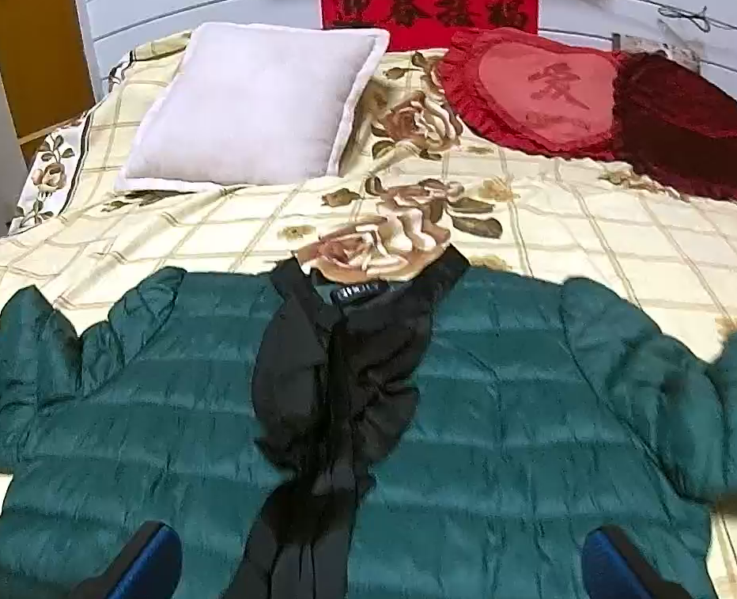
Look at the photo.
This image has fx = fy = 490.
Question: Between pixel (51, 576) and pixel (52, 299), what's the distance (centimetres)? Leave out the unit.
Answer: 39.0

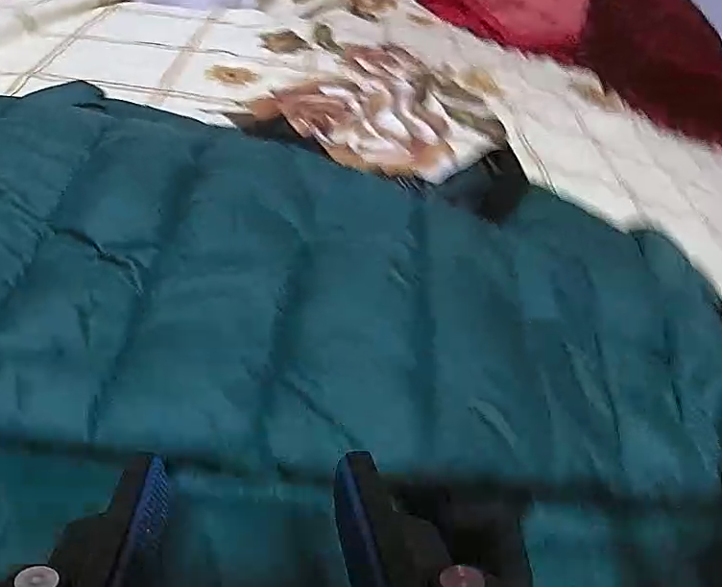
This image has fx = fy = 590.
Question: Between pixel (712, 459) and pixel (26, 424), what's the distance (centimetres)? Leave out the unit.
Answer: 27.5

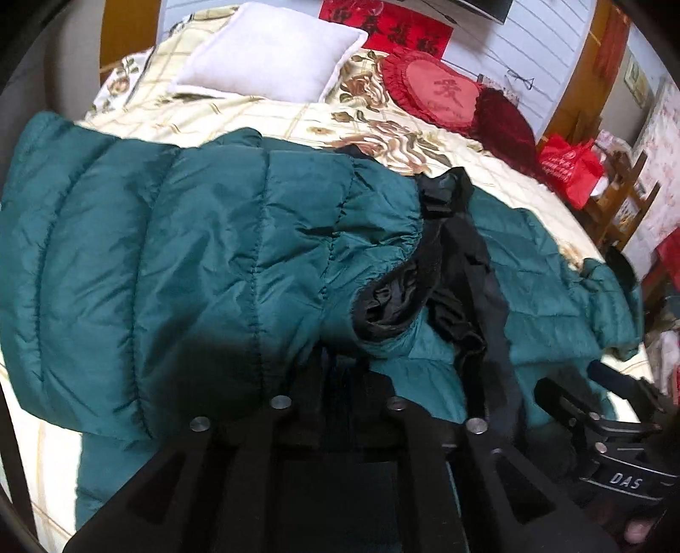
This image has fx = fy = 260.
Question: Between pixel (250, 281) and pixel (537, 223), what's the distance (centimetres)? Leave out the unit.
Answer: 35.2

